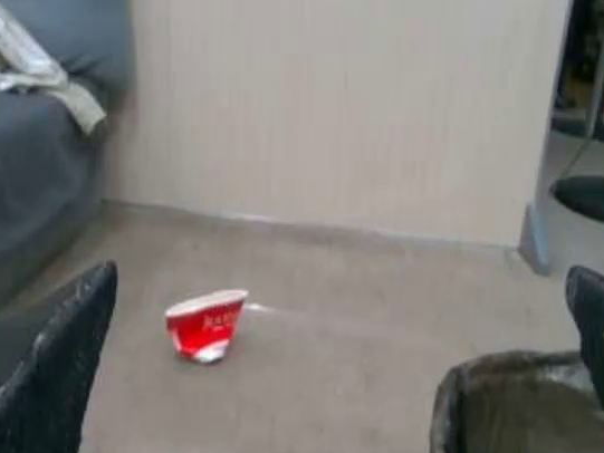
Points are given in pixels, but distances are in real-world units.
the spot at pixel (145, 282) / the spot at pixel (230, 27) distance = 562 mm
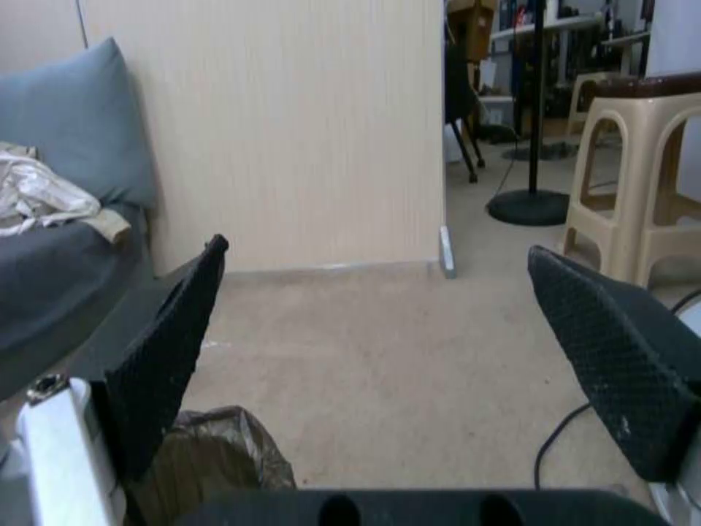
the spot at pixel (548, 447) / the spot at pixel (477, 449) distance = 126 mm
